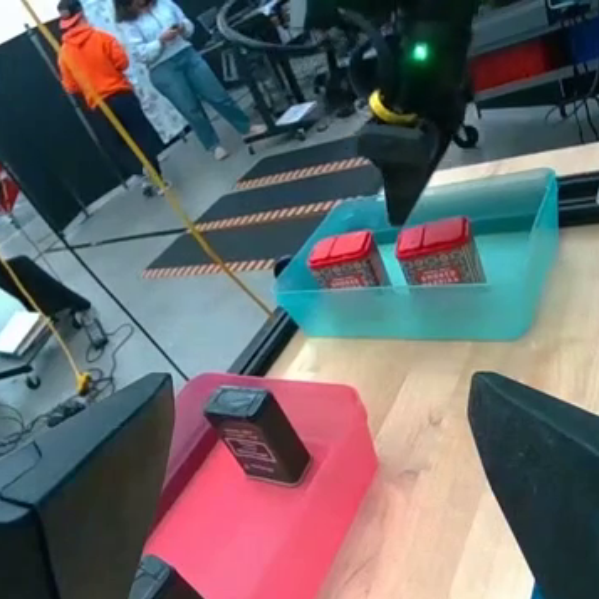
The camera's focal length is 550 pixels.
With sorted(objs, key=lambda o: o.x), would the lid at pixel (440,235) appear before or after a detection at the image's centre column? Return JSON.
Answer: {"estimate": "after"}
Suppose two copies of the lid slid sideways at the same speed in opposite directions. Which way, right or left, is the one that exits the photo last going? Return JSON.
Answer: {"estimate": "left"}
